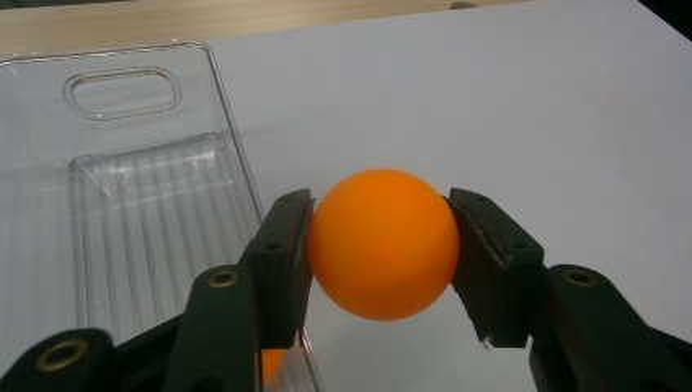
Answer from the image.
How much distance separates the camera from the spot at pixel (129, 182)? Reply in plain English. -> From the lens, the spot at pixel (129, 182) is about 8.8 inches away.
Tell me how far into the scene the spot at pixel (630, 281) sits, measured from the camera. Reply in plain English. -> The spot at pixel (630, 281) appears at a camera distance of 9.6 inches.
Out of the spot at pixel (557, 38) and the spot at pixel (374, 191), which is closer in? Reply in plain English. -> Out of the spot at pixel (557, 38) and the spot at pixel (374, 191), closest to the camera is the spot at pixel (374, 191).
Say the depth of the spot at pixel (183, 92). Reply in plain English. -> The photo places the spot at pixel (183, 92) at a depth of 8.6 inches.
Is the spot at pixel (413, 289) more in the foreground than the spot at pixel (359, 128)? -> yes
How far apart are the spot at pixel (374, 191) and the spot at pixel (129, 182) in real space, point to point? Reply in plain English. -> The straight-line distance between the spot at pixel (374, 191) and the spot at pixel (129, 182) is 8.0 inches.
